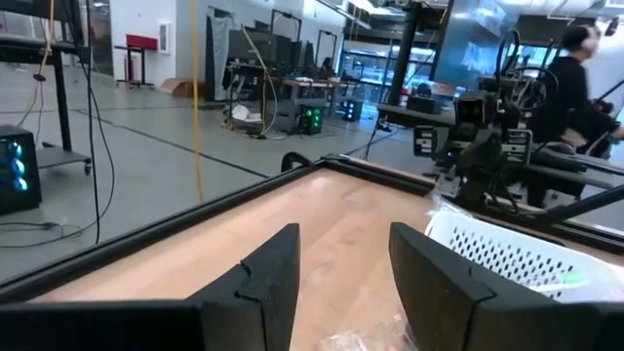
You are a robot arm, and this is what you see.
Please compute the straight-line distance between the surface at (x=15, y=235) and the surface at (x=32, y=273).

roughly 193.1cm

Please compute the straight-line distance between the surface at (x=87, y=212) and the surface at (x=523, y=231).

roughly 232.0cm

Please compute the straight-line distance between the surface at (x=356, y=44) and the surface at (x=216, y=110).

roughly 280.3cm

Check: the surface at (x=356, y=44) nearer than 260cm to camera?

no

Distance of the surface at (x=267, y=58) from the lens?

About 461.6cm from the camera.

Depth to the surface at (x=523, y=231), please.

It's roughly 62.0cm from the lens.

